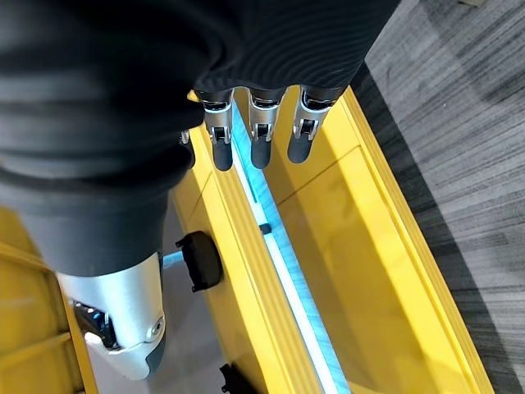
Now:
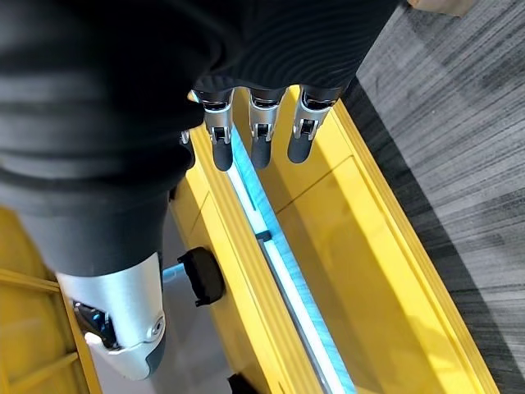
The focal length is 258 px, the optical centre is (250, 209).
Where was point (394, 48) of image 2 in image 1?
[408, 37]
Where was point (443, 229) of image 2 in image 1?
[446, 226]
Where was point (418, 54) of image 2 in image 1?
[432, 45]
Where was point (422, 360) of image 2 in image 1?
[418, 359]
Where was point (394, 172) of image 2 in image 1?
[400, 167]
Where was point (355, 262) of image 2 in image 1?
[355, 256]
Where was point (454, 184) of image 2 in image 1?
[461, 180]
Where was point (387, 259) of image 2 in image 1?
[388, 254]
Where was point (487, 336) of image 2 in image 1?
[484, 336]
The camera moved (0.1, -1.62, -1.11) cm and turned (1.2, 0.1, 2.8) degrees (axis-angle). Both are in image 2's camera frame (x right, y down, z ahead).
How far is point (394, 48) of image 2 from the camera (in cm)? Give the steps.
Match in image 1: (408, 37)
Lens distortion: small
Without the rotation = (408, 37) rotated by (-1.2, -0.1, -2.8) degrees = (397, 38)
Shift in y = 38 - 48 = -10 px
Pixels from centre = 38 - 209 = -171 px
Depth = (focal length × move down - pixels from centre × move ahead) / shift = (258 × (-1.62) - (-171) × (-1.11)) / (-10) = (-417.96 - 189.81) / (-10) = -607.77 / (-10) = 60.8 cm
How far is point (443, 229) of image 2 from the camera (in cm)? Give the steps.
Match in image 1: (446, 226)
Lens distortion: small
Without the rotation = (446, 226) rotated by (-1.2, -0.1, -2.8) degrees = (446, 222)
Shift in y = 222 - 229 = -7 px, too small to triangulate
Depth ≈ 61.7 cm
